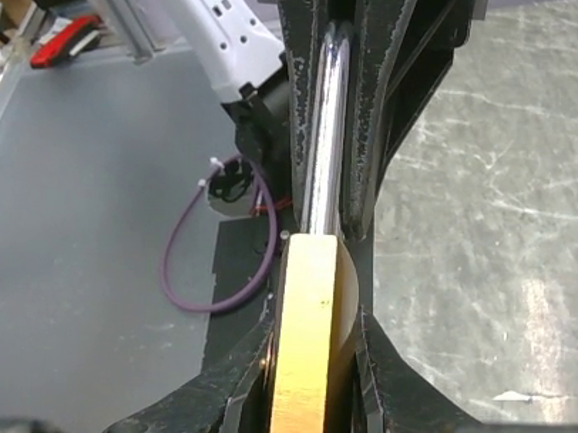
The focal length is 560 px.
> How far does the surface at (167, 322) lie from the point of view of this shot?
The camera is 22 inches from the surface at (167, 322).
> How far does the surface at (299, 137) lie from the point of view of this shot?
The camera is 6 inches from the surface at (299, 137).
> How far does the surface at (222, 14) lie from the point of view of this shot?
The camera is 19 inches from the surface at (222, 14).
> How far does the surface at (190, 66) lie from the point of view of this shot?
The camera is 31 inches from the surface at (190, 66).
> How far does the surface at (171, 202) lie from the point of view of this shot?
The camera is 26 inches from the surface at (171, 202).
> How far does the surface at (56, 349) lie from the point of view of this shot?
The camera is 23 inches from the surface at (56, 349).
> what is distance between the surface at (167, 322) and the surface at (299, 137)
About 18 inches, straight-line.
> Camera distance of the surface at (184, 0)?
Roughly 18 inches.
